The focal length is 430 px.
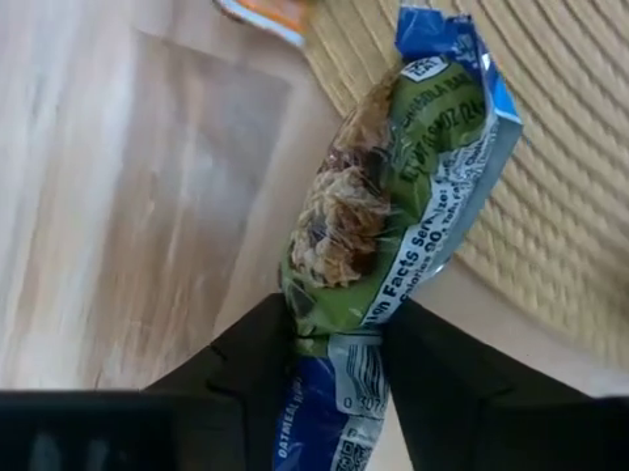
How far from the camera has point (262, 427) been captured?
0.229 feet

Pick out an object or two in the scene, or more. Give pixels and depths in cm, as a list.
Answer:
- granola bar (393, 215): 8.0 cm
- wooden table (74, 196): 10.6 cm

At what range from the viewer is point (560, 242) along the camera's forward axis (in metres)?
0.10

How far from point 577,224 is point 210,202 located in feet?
0.29

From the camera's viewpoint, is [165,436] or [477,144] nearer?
[165,436]

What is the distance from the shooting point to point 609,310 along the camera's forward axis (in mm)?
106

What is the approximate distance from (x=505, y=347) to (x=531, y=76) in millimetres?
66

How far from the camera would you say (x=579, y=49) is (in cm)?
9.8

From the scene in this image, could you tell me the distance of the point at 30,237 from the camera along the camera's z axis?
0.11m

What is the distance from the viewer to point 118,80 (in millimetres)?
102

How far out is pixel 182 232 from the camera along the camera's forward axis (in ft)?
0.35

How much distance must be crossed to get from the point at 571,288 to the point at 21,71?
14.6cm

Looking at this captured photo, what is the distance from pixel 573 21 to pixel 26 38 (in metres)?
0.13

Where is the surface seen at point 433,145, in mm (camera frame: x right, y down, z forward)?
(21, -16, 78)

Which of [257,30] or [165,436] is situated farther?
[257,30]

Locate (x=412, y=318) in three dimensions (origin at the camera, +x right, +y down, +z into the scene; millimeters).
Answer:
(20, 17, 88)

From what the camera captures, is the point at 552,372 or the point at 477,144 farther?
the point at 552,372

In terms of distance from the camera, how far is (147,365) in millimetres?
112
